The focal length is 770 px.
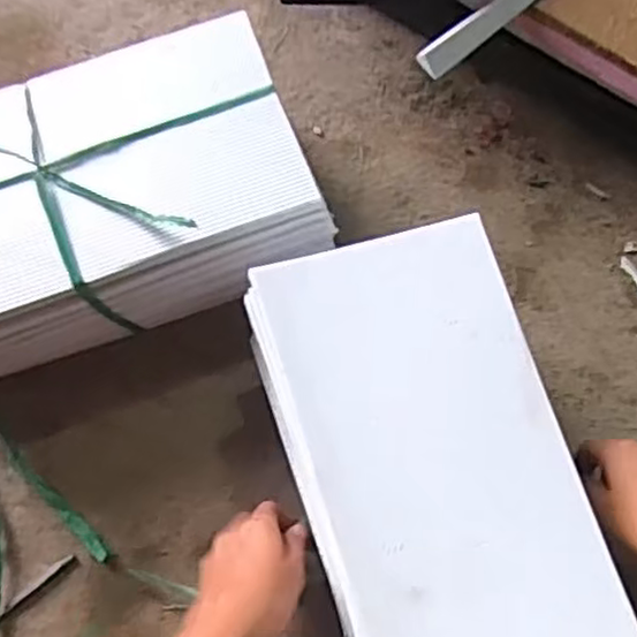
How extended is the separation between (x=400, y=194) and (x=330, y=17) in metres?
0.172

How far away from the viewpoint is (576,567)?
37.6 centimetres

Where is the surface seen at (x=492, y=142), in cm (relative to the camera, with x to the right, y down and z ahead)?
(14.1, -14.0, 62.4)

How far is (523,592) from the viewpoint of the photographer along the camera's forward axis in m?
0.378

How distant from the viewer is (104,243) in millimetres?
486

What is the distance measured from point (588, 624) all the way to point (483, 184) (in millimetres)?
358

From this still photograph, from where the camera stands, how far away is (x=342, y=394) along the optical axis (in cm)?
40.8

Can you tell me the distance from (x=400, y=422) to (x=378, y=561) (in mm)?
74

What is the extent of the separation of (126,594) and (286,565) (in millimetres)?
151

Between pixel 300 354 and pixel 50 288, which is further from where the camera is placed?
pixel 50 288

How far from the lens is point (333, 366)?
0.412 metres

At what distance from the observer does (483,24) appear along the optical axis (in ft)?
1.794

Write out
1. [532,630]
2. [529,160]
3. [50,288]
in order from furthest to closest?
[529,160] > [50,288] > [532,630]

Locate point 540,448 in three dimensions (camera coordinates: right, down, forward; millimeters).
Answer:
(119, 70, 396)

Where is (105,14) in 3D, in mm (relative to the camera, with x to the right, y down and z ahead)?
(-179, -256, 698)

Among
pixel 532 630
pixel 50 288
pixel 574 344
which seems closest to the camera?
pixel 532 630

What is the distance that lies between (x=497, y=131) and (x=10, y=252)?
37.6cm

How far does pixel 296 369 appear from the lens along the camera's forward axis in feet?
1.364

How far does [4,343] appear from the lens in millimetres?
505

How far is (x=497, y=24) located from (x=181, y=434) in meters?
0.370

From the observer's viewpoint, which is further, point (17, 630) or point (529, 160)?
point (529, 160)

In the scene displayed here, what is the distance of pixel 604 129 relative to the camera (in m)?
0.611
